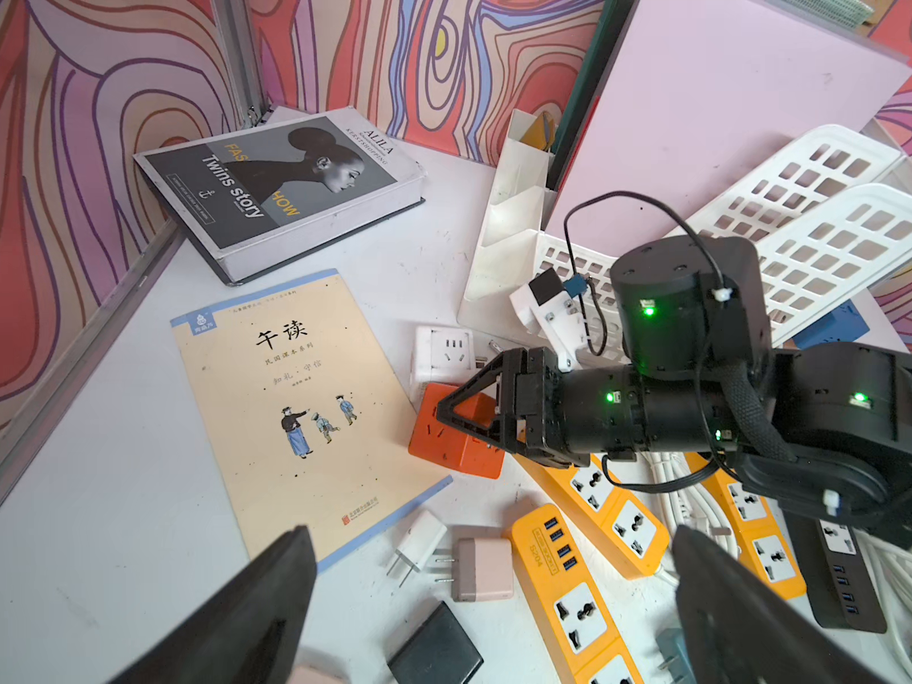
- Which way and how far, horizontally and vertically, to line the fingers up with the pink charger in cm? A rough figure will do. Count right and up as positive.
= (-1, -20)
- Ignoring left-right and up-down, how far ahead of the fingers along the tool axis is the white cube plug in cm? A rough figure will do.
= 25
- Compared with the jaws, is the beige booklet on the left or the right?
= left
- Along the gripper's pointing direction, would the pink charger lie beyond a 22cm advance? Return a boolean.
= false
